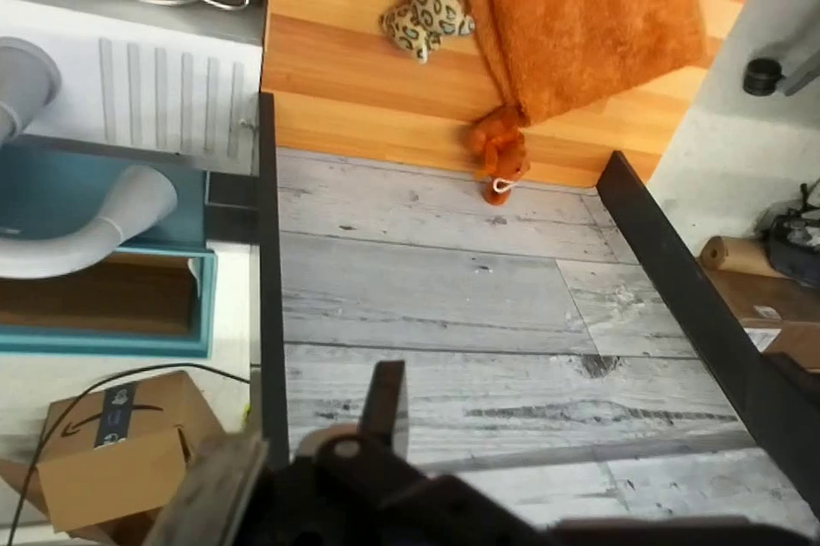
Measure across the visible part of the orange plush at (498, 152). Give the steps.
Actual span ≈ 7.4 cm
Opposite edges: (491, 113), (508, 197)
Span in pixels = √((508 - 491)² + (197 - 113)²) = 86 px
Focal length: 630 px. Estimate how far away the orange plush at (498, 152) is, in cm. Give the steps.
Distance = focal length · actual span / span in pixels = 630 · 7.4 / 86 = 54.2 cm
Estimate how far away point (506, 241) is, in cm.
54.6
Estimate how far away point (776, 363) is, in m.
0.145
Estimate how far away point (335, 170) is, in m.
0.542
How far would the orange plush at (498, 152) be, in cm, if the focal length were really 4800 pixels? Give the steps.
Distance = focal length · actual span / span in pixels = 4800 · 7.4 / 86 = 413.0 cm
